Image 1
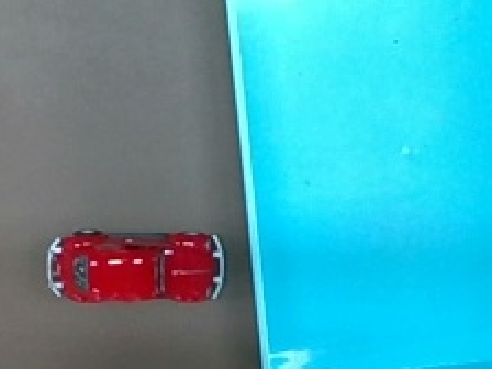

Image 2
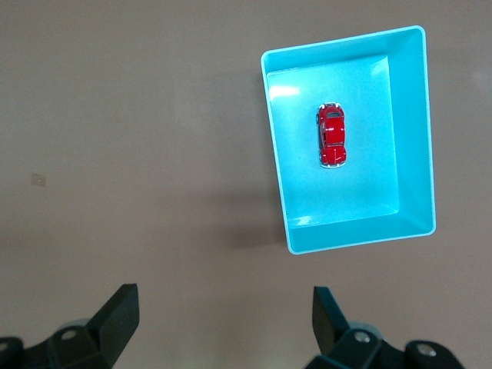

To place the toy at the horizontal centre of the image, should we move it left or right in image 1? Right
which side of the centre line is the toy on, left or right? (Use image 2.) Right
